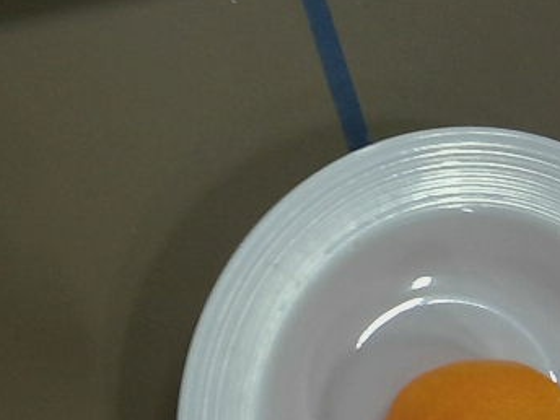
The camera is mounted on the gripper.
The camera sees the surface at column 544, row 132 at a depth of 32.6 centimeters.
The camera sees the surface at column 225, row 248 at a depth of 29.5 centimeters.
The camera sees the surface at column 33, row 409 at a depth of 27.7 centimeters.
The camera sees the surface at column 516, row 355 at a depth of 30.6 centimeters.
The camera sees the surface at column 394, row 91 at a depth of 31.4 centimeters.
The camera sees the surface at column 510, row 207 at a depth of 28.7 centimeters.
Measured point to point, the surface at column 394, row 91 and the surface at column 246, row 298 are 11.2 centimeters apart.
